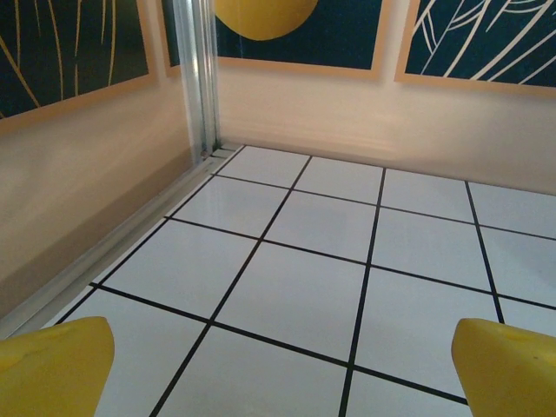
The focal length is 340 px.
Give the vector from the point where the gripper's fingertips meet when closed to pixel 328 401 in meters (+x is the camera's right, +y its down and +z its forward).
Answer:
(0.029, 0.077, 0.105)

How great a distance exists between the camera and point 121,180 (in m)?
0.399

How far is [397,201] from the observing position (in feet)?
1.274

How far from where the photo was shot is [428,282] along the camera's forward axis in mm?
282

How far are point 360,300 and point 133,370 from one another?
16.6 centimetres

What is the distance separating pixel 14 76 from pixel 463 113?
0.473 m

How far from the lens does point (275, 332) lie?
0.783 feet

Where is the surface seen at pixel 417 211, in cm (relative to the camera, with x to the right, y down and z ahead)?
(15.4, 0.1, 37.3)

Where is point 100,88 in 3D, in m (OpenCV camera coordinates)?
(-0.184, -0.128, 0.357)

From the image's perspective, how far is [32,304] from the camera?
0.835 feet

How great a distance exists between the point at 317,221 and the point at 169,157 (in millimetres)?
250

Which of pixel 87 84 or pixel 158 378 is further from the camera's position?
pixel 87 84

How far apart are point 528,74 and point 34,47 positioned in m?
0.503

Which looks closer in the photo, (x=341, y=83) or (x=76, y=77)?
(x=76, y=77)

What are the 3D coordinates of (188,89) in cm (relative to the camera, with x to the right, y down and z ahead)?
(-12.8, -17.6, 49.7)

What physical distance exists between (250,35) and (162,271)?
1.148 ft

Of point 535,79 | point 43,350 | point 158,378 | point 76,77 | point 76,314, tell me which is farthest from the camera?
point 535,79

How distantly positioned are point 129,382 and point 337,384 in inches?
4.95

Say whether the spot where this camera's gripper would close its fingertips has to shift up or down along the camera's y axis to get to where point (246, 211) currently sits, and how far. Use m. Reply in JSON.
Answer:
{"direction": "up", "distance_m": 0.033}

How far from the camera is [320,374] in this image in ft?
0.699

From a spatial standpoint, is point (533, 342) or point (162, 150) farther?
point (162, 150)

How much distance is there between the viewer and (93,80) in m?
0.347

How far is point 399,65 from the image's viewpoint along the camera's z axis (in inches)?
16.85

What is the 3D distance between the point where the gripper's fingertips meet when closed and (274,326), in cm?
15.7

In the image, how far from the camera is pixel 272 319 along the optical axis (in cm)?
24.9

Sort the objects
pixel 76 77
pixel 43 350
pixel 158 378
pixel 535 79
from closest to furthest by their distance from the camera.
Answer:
pixel 43 350 < pixel 158 378 < pixel 76 77 < pixel 535 79

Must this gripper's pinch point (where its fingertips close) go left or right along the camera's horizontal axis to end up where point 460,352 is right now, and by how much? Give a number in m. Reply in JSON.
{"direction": "right", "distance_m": 0.047}
